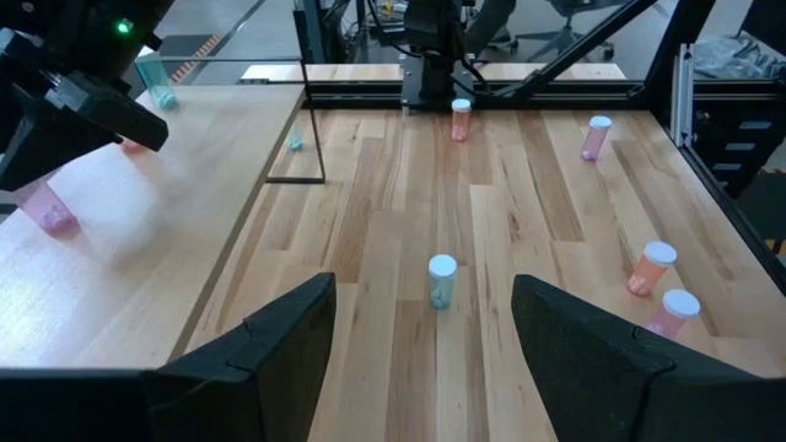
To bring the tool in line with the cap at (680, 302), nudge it right.
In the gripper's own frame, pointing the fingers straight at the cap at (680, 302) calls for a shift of 23 cm to the right and 12 cm down.
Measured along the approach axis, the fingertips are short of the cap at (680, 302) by 20 cm.
